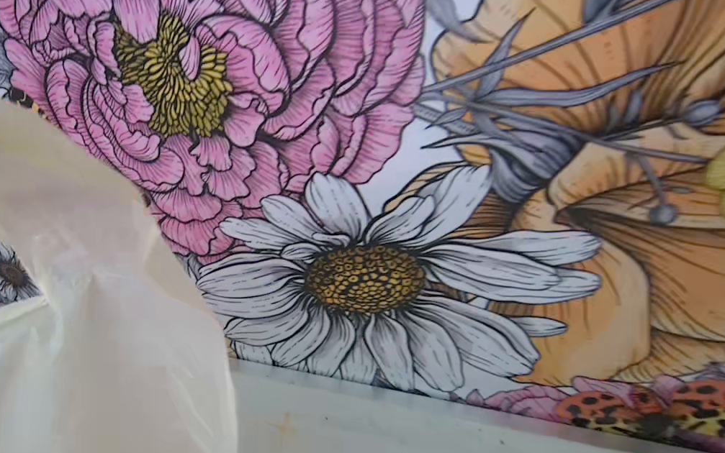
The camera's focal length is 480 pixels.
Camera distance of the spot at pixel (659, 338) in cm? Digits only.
44.7

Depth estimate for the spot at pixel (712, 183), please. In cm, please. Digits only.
37.0

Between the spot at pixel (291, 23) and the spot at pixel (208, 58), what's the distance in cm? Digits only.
6.7

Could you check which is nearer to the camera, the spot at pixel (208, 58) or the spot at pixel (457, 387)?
spot at pixel (208, 58)

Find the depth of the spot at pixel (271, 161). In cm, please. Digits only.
39.1

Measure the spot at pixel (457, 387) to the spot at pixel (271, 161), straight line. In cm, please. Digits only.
28.9

